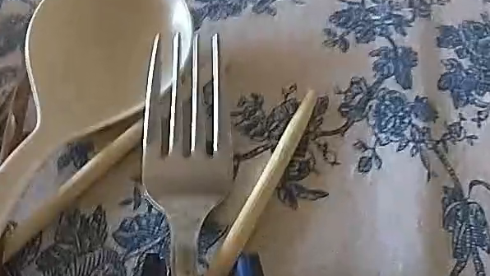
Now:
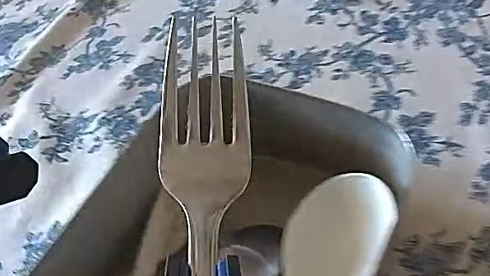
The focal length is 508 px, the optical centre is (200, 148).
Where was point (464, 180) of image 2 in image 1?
out of view
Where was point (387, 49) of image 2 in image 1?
out of view
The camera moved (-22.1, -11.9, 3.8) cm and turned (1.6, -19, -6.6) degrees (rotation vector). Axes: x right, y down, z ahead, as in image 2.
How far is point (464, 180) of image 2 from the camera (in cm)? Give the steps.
Same point in image 1: out of view, so can't triangulate
Depth ~ 24.2 cm
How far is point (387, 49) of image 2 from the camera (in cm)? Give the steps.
Same point in image 1: out of view, so can't triangulate
Depth ~ 31.7 cm
